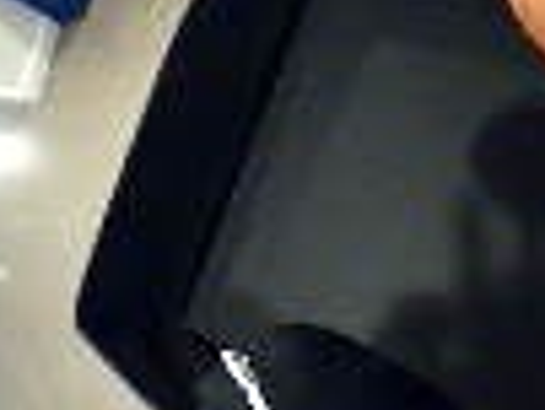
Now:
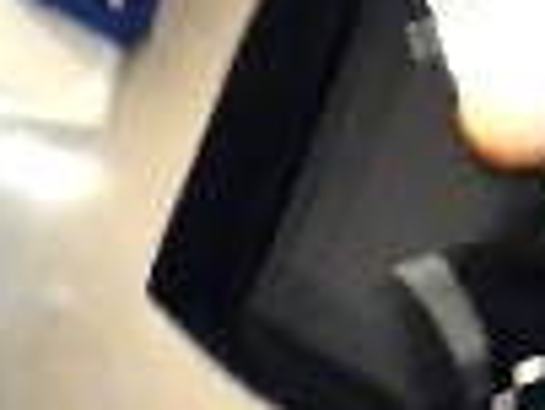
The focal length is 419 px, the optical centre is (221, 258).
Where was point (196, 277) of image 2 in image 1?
[131, 288]
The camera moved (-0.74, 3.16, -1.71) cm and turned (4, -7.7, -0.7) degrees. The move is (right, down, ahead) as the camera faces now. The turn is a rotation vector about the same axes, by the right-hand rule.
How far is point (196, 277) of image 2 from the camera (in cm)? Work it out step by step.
Match in image 1: (131, 288)
Lens distortion: small
Without the rotation = (131, 288) rotated by (-4, 7.7, 0.7) degrees = (188, 316)
Disparity in y = 316 − 277 = 39 px
Pixels from centre = 316 − 258 = 58 px
Depth = (focal length × move down − pixels from centre × move ahead) ÷ disparity = (419 × 3.16 − 58 × (-1.71)) ÷ 39 = (1324.04 − (-99.18)) ÷ 39 = 1423.22 ÷ 39 = 36.5 cm
